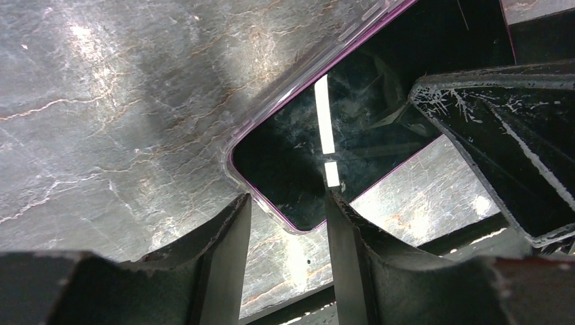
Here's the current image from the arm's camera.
Give me the range from the camera to the phone near (330, 141). Give it in metres.
It's 0.155 metres away.
Is the phone near (330, 141) to the gripper's left or to its right?
The answer is right.
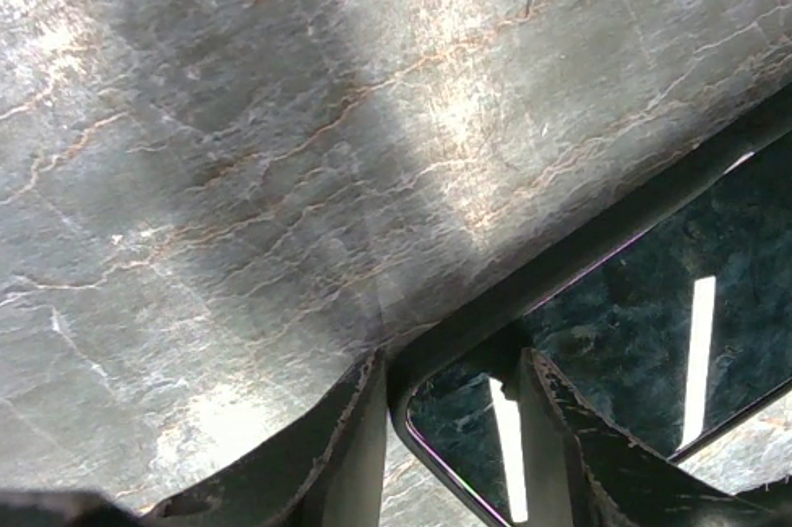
Give me the range from the camera to the black phone near (747, 263). Give it in metres.
It's 0.156 metres away.
Is the black phone near (747, 263) to the gripper's left or to its right?
The answer is right.
